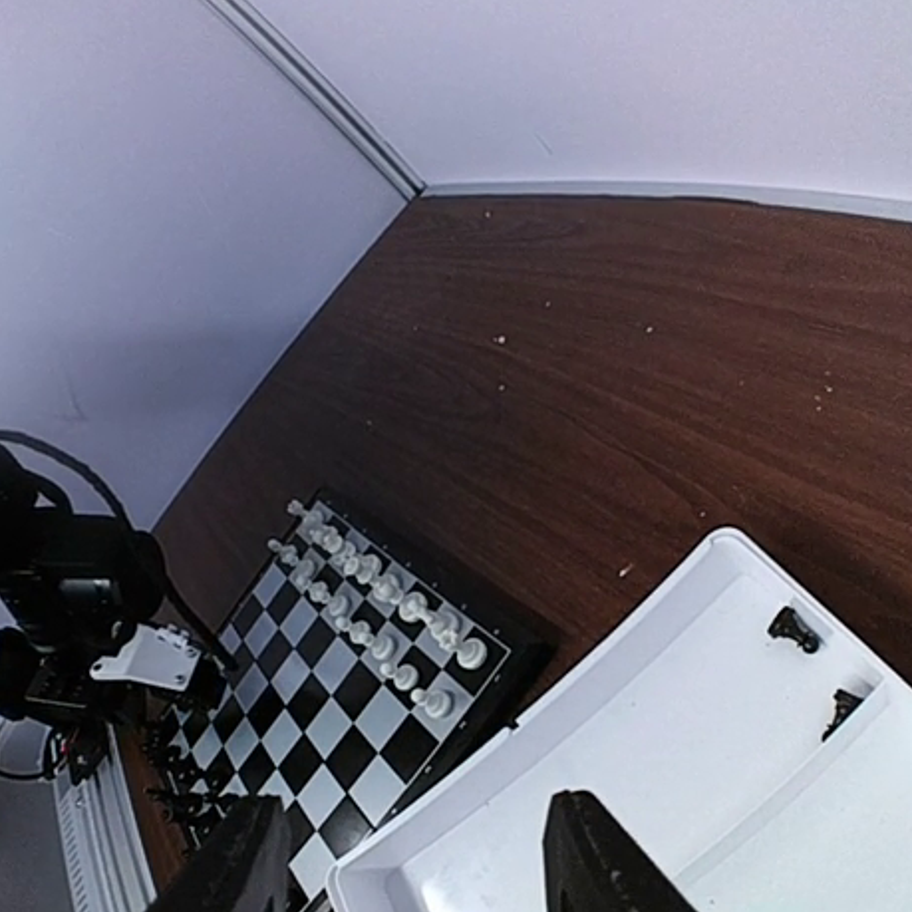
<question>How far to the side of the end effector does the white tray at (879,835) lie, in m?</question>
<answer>Just about 0.183 meters right.</answer>
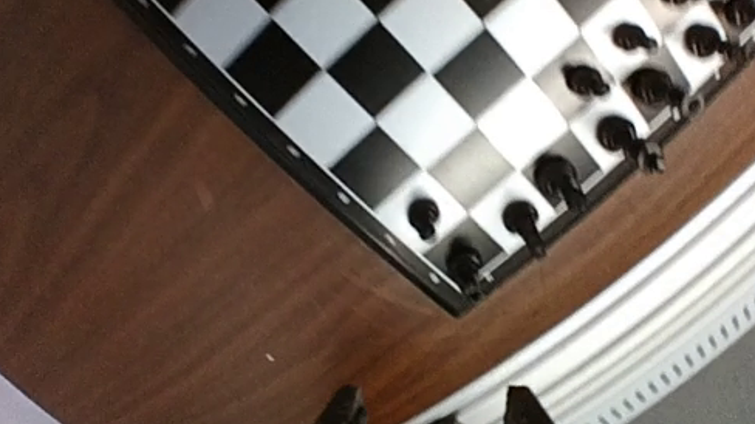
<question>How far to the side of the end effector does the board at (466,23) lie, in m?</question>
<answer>Just about 0.013 meters right.</answer>
